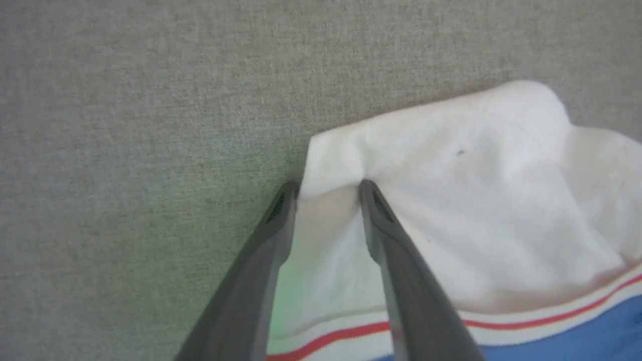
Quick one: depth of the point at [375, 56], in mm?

108 millimeters.

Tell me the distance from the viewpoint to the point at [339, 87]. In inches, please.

4.2 inches or so.

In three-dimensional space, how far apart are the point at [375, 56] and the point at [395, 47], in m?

Approximately 0.010 meters.

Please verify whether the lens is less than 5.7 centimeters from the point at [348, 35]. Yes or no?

No

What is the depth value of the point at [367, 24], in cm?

The point at [367, 24] sits about 10.8 centimeters away.

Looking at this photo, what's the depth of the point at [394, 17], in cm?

It's 10.8 centimeters away.

